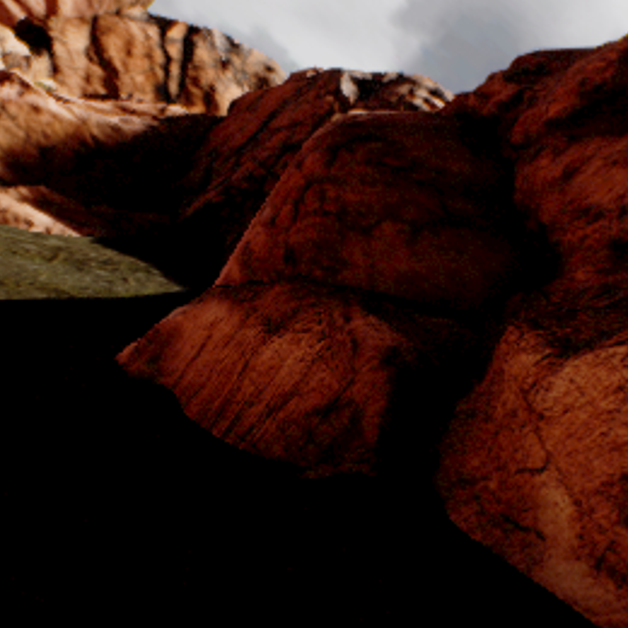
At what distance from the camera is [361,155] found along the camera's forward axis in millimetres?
12902

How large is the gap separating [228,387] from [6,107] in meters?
24.8

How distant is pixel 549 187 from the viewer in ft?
35.9

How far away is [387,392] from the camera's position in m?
10.2

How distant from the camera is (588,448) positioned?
6966mm

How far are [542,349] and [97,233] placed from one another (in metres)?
23.3

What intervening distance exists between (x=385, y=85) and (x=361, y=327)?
27.4m

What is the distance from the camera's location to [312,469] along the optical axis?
33.9 ft

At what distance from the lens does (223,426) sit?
1183cm

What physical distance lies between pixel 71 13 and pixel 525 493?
60.6 metres

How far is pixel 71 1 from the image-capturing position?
58.9 metres

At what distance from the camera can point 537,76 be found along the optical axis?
13.0 meters

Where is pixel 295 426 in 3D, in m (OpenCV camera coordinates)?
(-0.28, 1.64, 10.98)

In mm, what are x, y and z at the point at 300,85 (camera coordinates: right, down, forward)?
(-694, -10456, 36831)

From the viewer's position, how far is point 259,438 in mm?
11397

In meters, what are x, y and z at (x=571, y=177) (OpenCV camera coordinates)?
(3.41, -1.78, 10.65)
